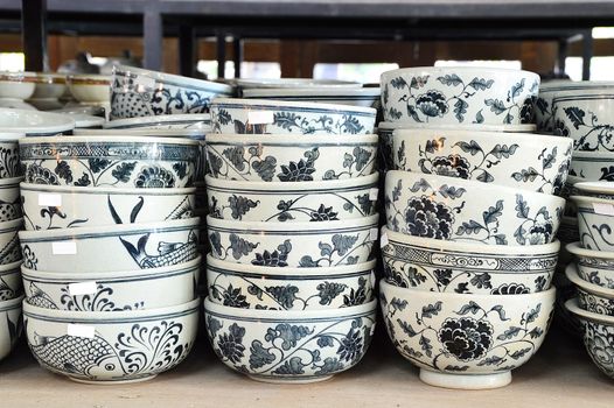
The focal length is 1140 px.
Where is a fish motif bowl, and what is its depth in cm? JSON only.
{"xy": [116, 244], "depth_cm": 116.3}
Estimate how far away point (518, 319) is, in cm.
115.2
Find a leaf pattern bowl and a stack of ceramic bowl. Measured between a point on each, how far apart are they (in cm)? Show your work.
Leaf pattern bowl: pixel (469, 210), depth ≈ 113.0 cm
Stack of ceramic bowl: pixel (468, 224), depth ≈ 113.3 cm
Offset in the image plane ≈ 1.4 cm
Depth offset = 113.3 - 113.0 = 0.3 cm
Distance = sqrt(offset in the image plane^2 + depth offset^2) = sqrt(1.4^2 + 0.3^2) = 1.4 cm
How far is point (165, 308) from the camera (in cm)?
118.7
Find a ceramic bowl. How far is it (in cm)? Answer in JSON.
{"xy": [486, 157], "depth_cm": 113.5}
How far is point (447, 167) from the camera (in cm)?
114.9
